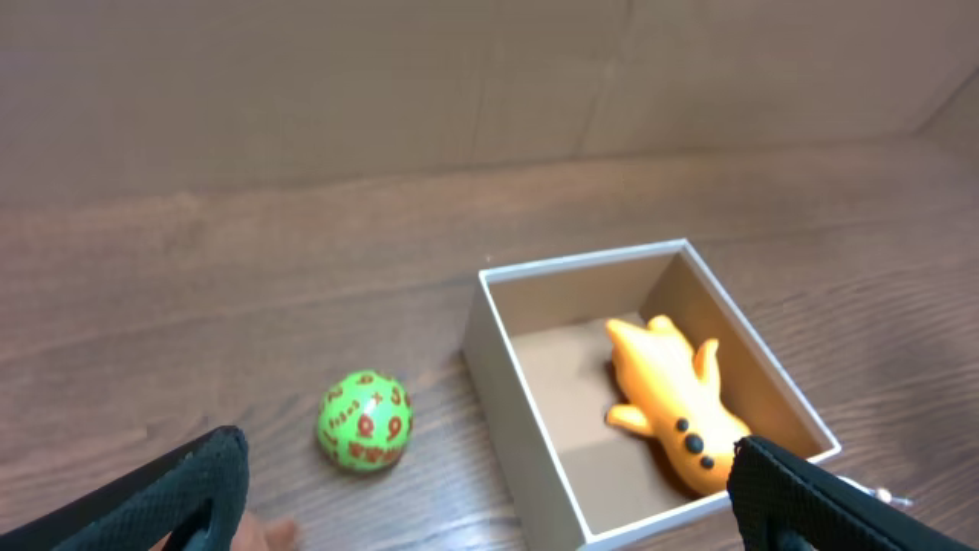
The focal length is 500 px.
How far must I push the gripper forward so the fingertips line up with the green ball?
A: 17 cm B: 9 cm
A

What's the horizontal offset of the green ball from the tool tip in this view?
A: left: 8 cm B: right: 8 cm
A

